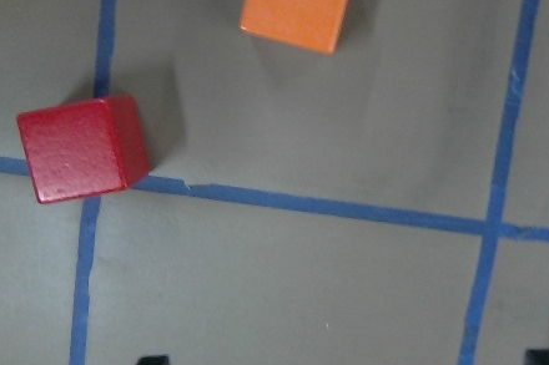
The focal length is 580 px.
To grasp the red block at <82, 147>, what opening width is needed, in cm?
6.2 centimeters
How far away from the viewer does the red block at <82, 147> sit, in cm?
29.8 centimeters
